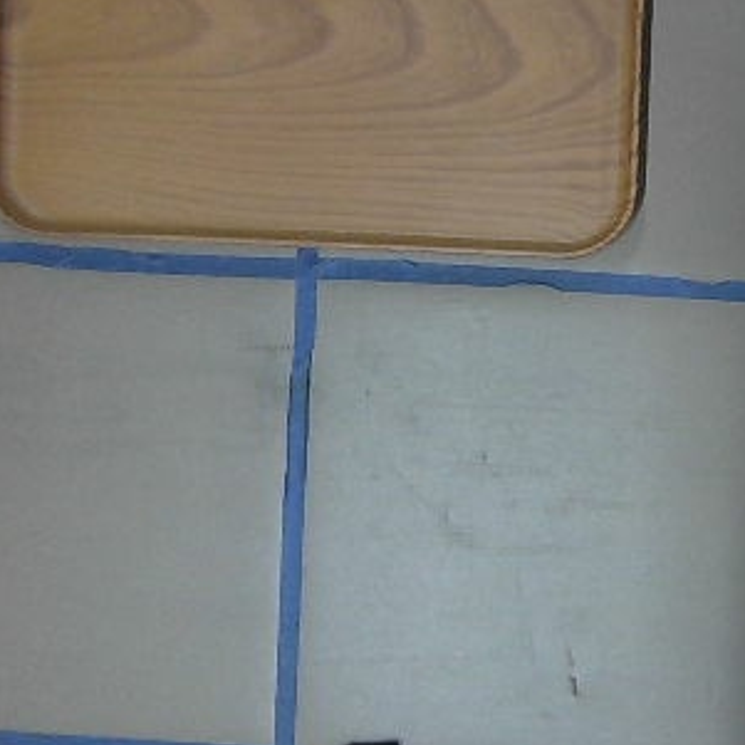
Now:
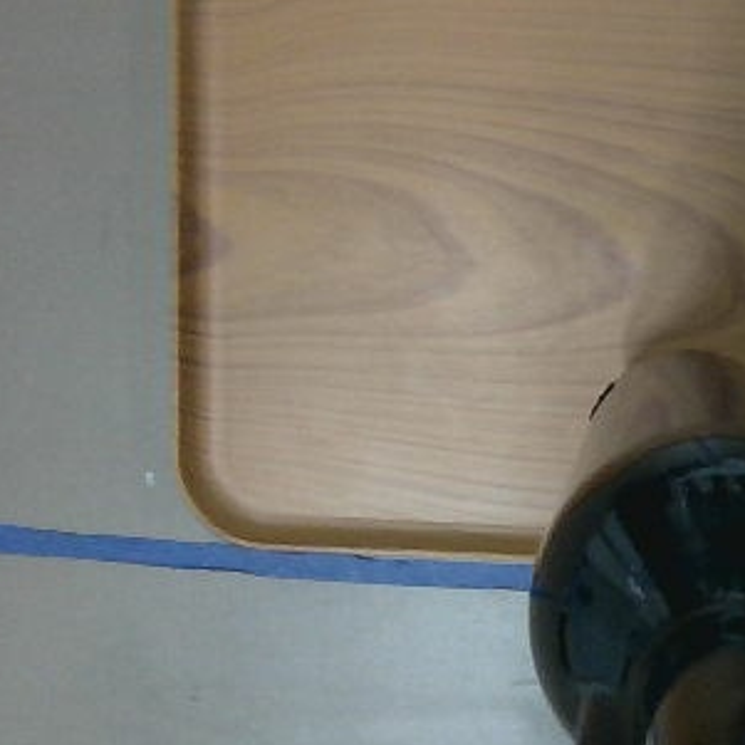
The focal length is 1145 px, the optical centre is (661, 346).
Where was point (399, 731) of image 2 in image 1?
[153, 389]
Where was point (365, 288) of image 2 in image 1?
[128, 41]
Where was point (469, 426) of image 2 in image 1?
[206, 147]
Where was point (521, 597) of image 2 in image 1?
[247, 282]
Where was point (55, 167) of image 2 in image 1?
out of view
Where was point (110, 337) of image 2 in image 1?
out of view
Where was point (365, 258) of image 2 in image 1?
[128, 18]
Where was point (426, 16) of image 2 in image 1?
out of view
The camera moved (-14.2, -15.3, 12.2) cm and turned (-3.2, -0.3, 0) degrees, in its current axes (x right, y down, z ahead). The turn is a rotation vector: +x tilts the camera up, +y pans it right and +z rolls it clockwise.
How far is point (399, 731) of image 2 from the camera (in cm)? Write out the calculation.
Match in image 1: (153, 389)
Lens distortion: small
Corrected for the turn = (153, 389) rotated by (3.2, 0.3, 0) degrees = (160, 325)
Disparity in y = 325 − 731 = -406 px
Pixels from centre = 325 − 346 = -21 px
Depth = (focal length × move down − pixels from centre × move ahead) ÷ disparity = (1145 × (-15.3) − (-21) × 12.2) ÷ (-406) = (-17518.5 − (-256.2)) ÷ (-406) = -17262.3 ÷ (-406) = 42.5 cm
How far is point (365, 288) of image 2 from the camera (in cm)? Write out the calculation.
Match in image 1: (128, 41)
Lens distortion: small
Corrected for the turn = (128, 41) rotated by (3.2, 0.3, 0) degrees = (126, -28)
Disparity in y = -28 − 288 = -316 px
Pixels from centre = -28 − 346 = -374 px
Depth = (focal length × move down − pixels from centre × move ahead) ÷ disparity = (1145 × (-15.3) − (-374) × 12.2) ÷ (-316) = (-17518.5 − (-4562.8)) ÷ (-316) = -12955.7 ÷ (-316) = 41.0 cm
